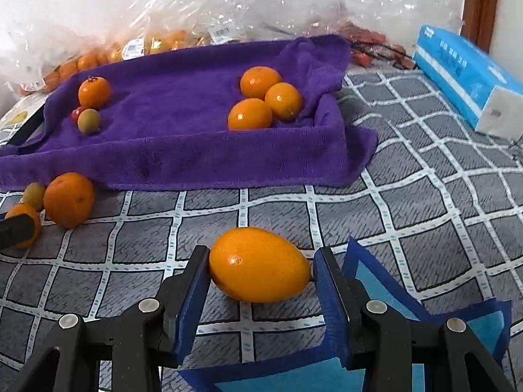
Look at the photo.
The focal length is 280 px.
| the oval orange fruit measured width (millimeters) | 40 |
| distant one of the blue tissue pack, the oval orange fruit | blue tissue pack |
